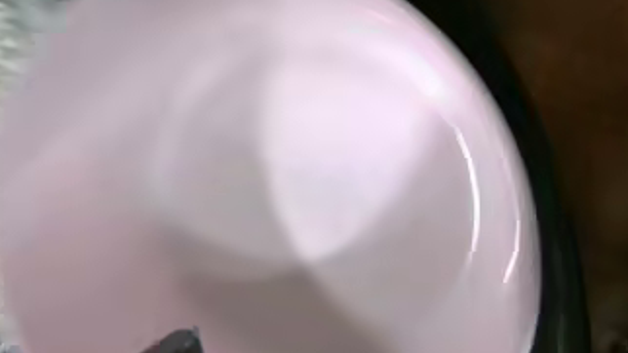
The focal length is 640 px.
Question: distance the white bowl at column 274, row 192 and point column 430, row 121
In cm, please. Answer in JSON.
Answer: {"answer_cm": 4.8}

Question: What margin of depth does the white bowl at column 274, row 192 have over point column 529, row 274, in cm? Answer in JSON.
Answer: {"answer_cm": 5.3}

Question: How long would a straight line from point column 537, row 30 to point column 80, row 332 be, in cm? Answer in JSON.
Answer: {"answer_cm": 13.3}

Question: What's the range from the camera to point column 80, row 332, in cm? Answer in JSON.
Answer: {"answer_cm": 16.2}

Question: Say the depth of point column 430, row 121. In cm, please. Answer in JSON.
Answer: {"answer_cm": 15.9}

